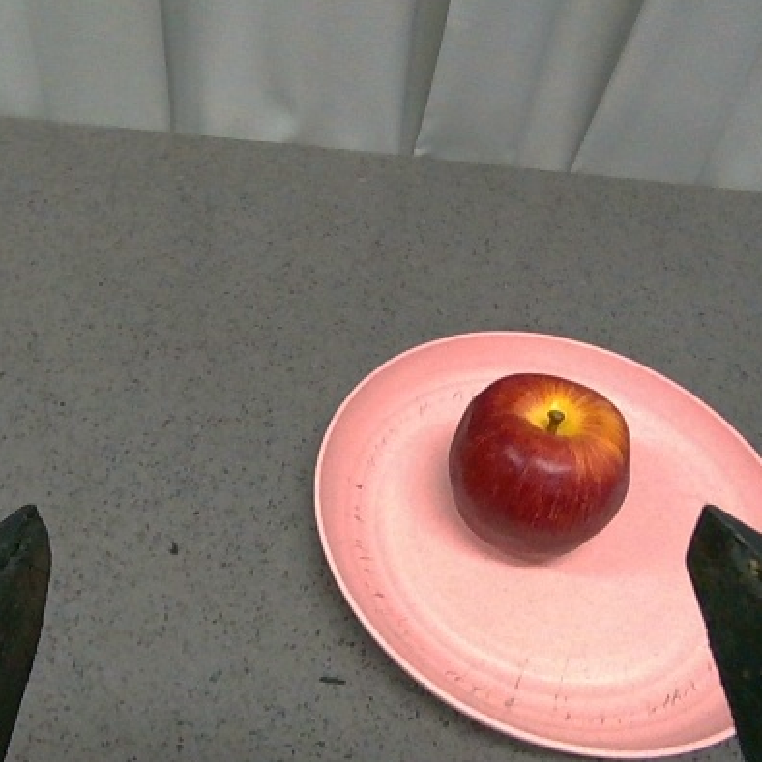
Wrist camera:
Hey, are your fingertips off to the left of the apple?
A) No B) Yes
B) Yes
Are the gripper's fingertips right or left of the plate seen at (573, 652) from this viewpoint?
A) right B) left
B) left
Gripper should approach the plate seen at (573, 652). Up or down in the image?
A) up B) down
B) down
